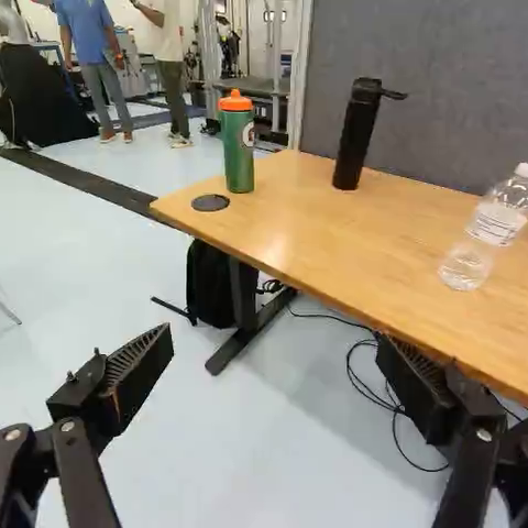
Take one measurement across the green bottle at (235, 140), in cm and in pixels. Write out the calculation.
Physical size ≈ 6.7 cm
Edge pixels: (223, 141), (253, 140)
Size in the image = √((253 - 223)² + (141 - 140)²) = 30 px
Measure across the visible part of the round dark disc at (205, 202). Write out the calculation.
Physical size ≈ 8.7 cm
Edge pixels: (191, 202), (229, 202)
Size in the image = 229 - 191 = 38 px
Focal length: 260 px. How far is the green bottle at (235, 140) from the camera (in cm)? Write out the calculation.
Distance from the camera = focal length · physical size / size in the image = 260 · 6.7 / 30 = 58.1 cm
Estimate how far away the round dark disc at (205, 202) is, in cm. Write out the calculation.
Distance from the camera = focal length · physical size / size in the image = 260 · 8.7 / 38 = 59.5 cm
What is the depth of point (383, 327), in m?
0.370
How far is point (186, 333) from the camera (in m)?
1.144
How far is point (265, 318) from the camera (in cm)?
117.9
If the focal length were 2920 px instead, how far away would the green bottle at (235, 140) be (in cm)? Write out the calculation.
Distance from the camera = focal length · physical size / size in the image = 2920 · 6.7 / 30 = 652.1 cm
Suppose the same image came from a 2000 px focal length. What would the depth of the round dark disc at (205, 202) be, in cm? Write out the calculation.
Distance from the camera = focal length · physical size / size in the image = 2000 · 8.7 / 38 = 457.9 cm
